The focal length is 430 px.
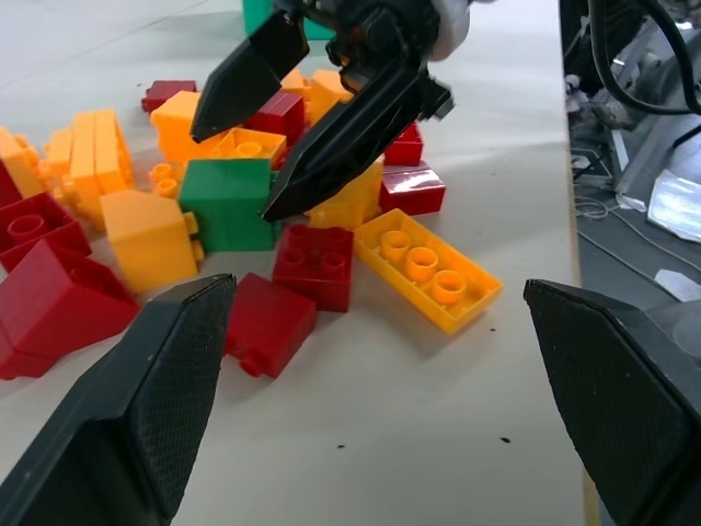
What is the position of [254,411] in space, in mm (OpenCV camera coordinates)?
(-32, 49, 143)

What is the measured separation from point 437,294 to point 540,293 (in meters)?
0.081

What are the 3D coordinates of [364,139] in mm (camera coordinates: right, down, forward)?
(5, -46, 159)

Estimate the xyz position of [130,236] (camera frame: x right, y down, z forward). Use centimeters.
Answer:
(-8.5, -1.1, 16.6)

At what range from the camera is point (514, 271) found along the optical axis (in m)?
0.191

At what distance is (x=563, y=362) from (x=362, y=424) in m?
0.077

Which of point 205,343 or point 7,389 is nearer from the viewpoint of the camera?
point 205,343

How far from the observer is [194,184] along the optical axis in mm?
187

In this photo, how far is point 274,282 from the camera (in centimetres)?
17.0

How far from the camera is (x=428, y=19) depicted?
0.160 meters

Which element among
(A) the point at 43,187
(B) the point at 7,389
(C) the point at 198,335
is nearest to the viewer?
(C) the point at 198,335

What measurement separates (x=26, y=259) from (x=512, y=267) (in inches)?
7.70

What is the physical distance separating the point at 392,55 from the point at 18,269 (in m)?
0.161

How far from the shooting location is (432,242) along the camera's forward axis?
0.611 feet

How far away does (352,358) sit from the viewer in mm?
159

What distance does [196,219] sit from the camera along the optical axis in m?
0.186

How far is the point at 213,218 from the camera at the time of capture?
186 millimetres

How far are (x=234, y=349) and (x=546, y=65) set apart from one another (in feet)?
1.209

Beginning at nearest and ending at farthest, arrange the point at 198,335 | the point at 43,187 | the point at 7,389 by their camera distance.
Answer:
1. the point at 198,335
2. the point at 7,389
3. the point at 43,187

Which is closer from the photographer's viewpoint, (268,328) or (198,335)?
(198,335)

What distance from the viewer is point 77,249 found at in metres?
0.186

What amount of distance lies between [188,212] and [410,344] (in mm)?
107

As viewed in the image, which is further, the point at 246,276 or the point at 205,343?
the point at 246,276
